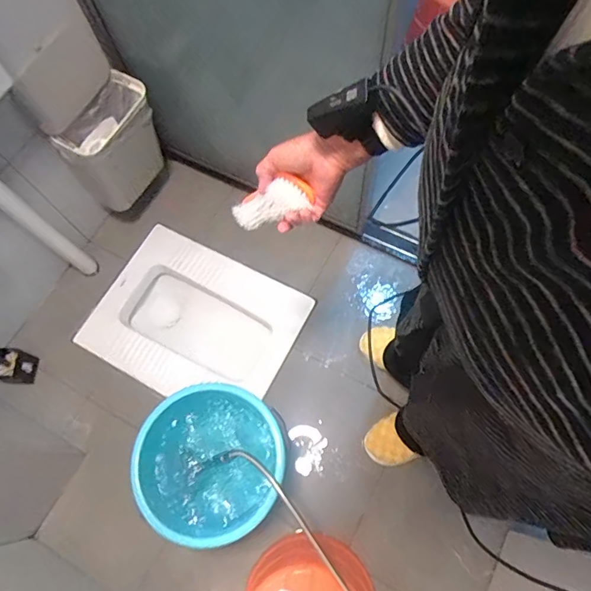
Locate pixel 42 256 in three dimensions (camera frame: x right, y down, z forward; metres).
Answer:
(-0.681, -0.105, 1.206)

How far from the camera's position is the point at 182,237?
1367mm

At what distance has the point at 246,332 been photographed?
4.225 ft

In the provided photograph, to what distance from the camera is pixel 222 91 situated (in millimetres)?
1333

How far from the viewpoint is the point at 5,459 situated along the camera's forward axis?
1.082 m

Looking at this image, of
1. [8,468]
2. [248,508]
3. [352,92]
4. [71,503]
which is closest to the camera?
[352,92]

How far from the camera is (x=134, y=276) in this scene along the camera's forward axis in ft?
4.307

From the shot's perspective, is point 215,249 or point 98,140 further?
point 215,249

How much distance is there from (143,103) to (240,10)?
0.386 m

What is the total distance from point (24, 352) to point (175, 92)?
2.651 ft

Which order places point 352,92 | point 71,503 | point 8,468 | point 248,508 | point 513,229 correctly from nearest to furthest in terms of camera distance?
point 513,229, point 352,92, point 248,508, point 8,468, point 71,503

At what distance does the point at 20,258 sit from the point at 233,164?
2.349 ft

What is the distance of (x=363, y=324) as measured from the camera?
1279 mm

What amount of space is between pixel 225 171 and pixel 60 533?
117.2 cm

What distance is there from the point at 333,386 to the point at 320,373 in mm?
48

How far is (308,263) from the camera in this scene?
4.391 ft

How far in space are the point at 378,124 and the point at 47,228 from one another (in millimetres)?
1091

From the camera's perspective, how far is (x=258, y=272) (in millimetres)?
1346

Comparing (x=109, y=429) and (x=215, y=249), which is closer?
(x=109, y=429)

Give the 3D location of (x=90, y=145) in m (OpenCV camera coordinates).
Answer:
(-0.521, -0.381, 1.136)

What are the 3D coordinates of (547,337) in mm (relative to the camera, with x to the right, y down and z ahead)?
(105, 17, 186)

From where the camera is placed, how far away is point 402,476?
45.41 inches

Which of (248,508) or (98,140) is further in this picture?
(98,140)
